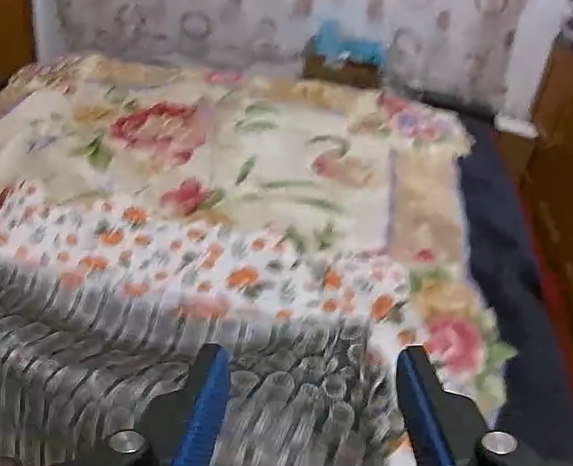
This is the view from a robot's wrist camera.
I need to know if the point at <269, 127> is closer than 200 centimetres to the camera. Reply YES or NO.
YES

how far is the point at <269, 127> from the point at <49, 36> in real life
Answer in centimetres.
Somewhere around 160.5 centimetres.

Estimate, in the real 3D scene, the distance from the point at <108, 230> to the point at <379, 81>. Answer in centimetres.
~125.5 centimetres

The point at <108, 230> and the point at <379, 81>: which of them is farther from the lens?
The point at <379, 81> sits farther back.

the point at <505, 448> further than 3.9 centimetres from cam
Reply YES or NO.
YES

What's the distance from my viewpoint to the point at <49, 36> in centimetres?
Around 189.7 centimetres.

